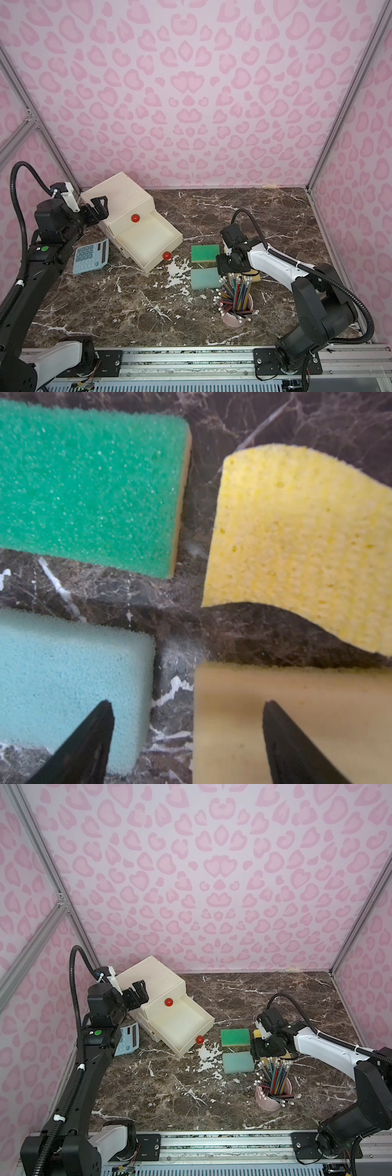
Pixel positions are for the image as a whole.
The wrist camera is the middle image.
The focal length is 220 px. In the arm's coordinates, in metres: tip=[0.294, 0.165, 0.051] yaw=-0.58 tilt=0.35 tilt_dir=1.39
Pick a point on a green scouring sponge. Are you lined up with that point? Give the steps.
Green scouring sponge: at (77, 487)
Where the gripper would land: (191, 693)
Offset right in the picture: about -0.059 m
Offset up in the picture: about 0.094 m
Picture right, in the arm's axes = (cos(yaw), sin(yaw)) = (cos(-0.58), sin(-0.58)) = (0.836, -0.548)
Picture up, in the arm's axes = (-sin(yaw), cos(yaw)) = (0.548, 0.836)
Move = offset right * picture right + offset up * picture up = -0.059 * (0.836, -0.548) + 0.094 * (0.548, 0.836) = (0.002, 0.111) m
New position = tip + move = (0.294, 0.165) + (0.002, 0.111) = (0.296, 0.276) m
Length of the move = sqrt(0.002^2 + 0.111^2) = 0.111 m
Lined up (within 0.02 m)? 0.111 >= 0.02, so no
